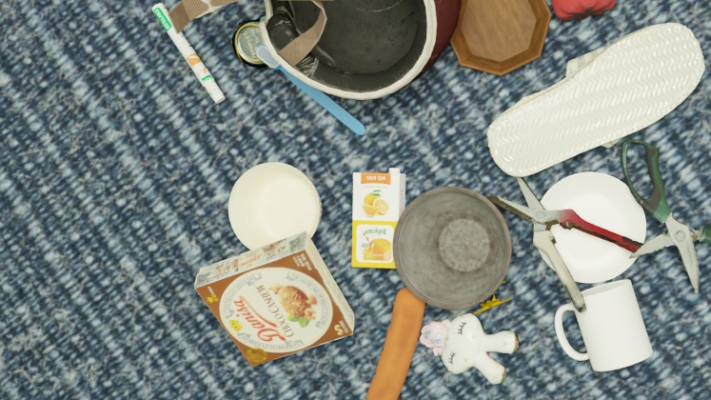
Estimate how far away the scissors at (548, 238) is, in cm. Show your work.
Edges: (488, 196), (640, 245)
Real size parallel to the image plane ≈ 18.8 cm
Size in the image = sqrt((640 - 488)^2 + (245 - 196)^2) = 160 px
Focal length ≈ 870 px
Distance = focal length * real size / size in the image = 870 * 18.8 / 160 = 102.2 cm
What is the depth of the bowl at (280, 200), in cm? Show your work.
Edges: (227, 205), (321, 205)
Real size parallel to the image plane ≈ 11.7 cm
Size in the image = 321 - 227 = 94 px
Distance = focal length * real size / size in the image = 870 * 11.7 / 94 = 108.3 cm
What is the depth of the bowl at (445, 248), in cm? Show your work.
Edges: (451, 186), (451, 310)
Real size parallel to the image plane ≈ 15.1 cm
Size in the image = 310 - 186 = 124 px
Distance = focal length * real size / size in the image = 870 * 15.1 / 124 = 105.9 cm
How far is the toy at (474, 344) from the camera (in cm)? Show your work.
Edges: (420, 334), (507, 371)
Real size parallel to the image plane ≈ 11.7 cm
Size in the image = sqrt((507 - 420)^2 + (371 - 334)^2) = 95 px
Distance = focal length * real size / size in the image = 870 * 11.7 / 95 = 107.1 cm
